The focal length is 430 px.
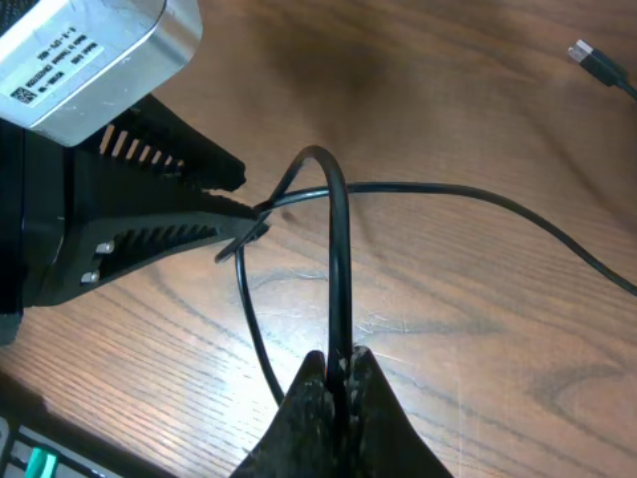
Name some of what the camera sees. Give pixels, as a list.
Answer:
- black cable (336, 267)

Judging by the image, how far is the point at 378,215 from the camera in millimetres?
330

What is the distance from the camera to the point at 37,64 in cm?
8.5

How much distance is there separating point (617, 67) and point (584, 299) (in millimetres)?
167

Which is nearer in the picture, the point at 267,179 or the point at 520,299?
the point at 520,299

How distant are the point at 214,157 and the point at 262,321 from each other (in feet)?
0.630

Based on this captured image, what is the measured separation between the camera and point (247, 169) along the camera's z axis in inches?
14.04

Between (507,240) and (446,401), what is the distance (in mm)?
125

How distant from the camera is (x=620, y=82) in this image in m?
0.297

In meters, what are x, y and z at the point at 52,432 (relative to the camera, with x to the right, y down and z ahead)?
(-0.227, 0.165, 0.372)

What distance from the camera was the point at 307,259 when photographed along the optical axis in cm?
34.1

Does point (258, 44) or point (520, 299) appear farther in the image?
point (258, 44)

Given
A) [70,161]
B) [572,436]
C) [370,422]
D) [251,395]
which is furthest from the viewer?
[251,395]

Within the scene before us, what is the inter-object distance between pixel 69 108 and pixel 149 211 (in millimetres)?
40

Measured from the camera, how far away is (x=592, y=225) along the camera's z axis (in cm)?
29.6

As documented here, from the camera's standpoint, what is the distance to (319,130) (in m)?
0.345

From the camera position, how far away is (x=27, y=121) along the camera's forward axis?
101mm

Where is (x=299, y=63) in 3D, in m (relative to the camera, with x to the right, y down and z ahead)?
(-0.016, -0.145, 0.353)
